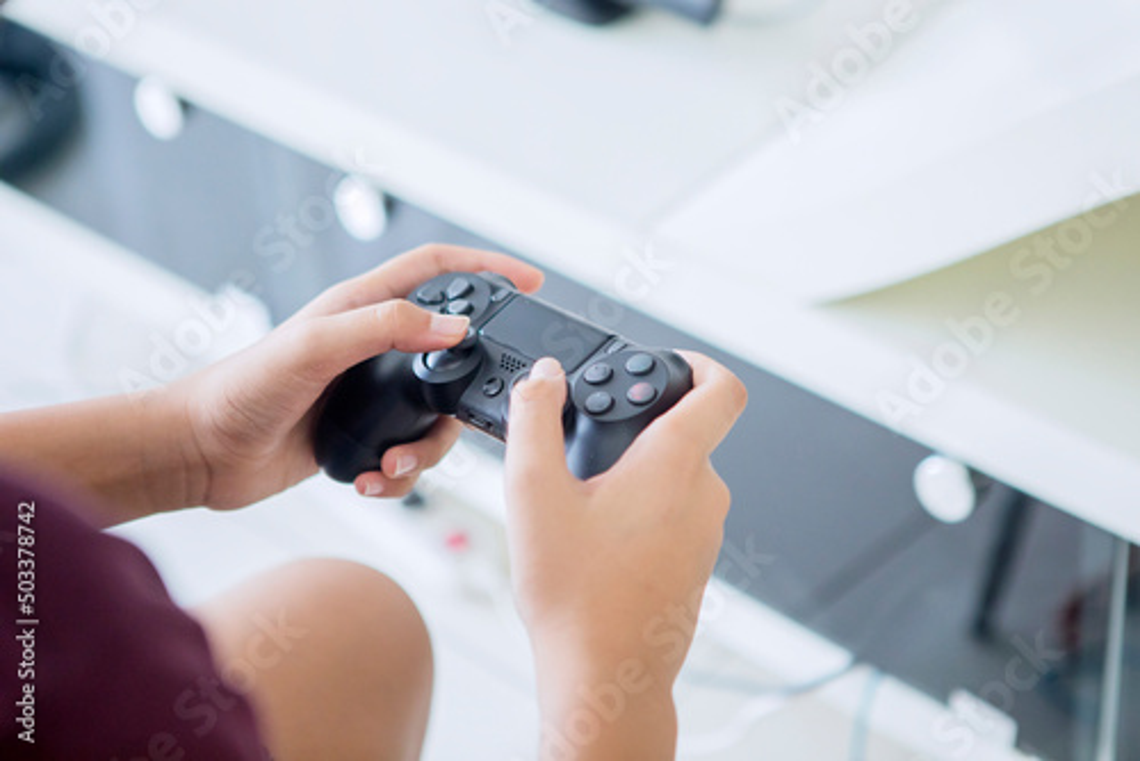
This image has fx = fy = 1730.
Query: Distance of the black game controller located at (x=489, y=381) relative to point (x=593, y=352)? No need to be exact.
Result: around 44 mm
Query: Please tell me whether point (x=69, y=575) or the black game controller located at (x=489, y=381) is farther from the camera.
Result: the black game controller located at (x=489, y=381)
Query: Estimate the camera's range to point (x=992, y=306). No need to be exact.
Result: around 732 mm
